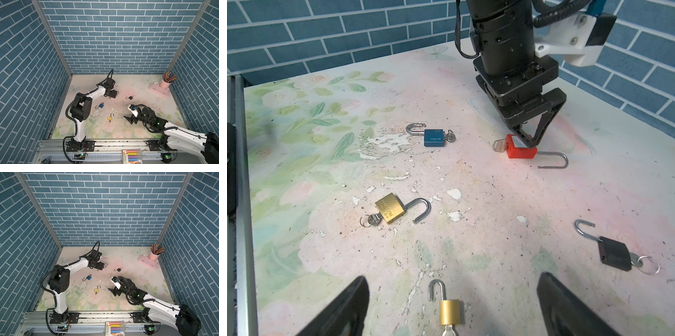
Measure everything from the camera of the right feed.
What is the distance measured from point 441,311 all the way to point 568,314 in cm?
15.8

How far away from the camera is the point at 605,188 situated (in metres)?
0.30

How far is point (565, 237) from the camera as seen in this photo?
25.0cm

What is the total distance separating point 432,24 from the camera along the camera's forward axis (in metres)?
0.66

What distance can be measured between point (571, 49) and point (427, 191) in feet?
0.79

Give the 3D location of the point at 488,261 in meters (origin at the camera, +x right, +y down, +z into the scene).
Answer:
(0.046, 0.107, 0.227)

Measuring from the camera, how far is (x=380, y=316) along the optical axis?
0.19 m

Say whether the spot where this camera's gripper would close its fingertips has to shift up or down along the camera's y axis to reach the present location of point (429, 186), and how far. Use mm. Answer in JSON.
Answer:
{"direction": "up", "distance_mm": 26}

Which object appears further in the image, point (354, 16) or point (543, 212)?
point (354, 16)

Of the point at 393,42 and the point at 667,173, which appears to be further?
the point at 393,42

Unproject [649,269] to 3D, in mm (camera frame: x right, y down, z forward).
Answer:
(247, 118, 229)

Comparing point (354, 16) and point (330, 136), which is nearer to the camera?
point (330, 136)

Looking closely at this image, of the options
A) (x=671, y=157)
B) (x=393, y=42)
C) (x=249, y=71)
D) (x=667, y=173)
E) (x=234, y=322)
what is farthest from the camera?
(x=393, y=42)

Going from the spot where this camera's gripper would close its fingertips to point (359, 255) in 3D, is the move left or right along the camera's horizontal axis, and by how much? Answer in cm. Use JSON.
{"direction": "left", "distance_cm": 10.9}

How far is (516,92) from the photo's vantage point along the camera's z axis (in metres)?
0.20

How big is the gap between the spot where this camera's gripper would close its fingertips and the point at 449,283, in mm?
137

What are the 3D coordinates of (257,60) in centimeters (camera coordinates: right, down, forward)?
(-47.2, -24.4, 47.1)

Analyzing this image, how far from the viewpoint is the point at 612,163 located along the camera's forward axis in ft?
1.12

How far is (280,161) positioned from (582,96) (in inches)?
25.60

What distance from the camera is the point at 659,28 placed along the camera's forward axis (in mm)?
385

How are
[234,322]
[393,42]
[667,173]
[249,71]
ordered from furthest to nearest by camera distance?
[393,42]
[249,71]
[667,173]
[234,322]

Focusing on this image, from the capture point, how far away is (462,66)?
0.55 metres

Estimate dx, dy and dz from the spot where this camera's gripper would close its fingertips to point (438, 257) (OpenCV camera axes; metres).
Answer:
(-0.014, 0.048, 0.135)

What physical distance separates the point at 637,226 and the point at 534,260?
168mm

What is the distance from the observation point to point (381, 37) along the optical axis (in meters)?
0.59

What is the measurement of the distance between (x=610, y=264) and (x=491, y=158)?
0.20m

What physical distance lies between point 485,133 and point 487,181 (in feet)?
0.36
